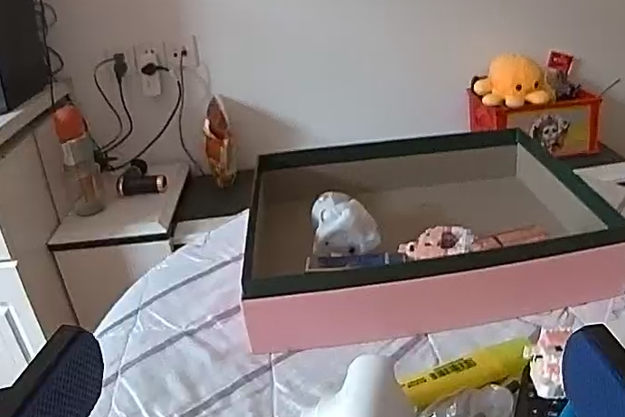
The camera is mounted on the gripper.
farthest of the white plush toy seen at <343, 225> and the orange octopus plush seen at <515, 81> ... The orange octopus plush.
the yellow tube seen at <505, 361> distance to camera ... 309 millimetres.
